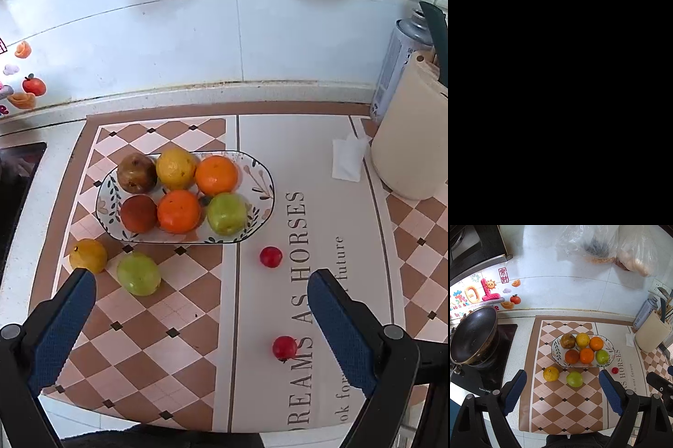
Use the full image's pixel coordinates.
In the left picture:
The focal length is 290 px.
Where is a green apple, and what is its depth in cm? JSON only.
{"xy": [139, 273], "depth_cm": 35.7}
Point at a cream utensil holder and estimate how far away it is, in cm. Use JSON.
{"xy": [426, 141], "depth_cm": 30.5}
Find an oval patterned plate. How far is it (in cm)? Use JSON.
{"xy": [261, 181], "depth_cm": 43.5}
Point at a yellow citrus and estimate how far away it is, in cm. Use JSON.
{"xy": [88, 255], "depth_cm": 37.8}
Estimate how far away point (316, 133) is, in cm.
49.2
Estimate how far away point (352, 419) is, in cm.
25.3
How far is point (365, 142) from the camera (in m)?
0.434
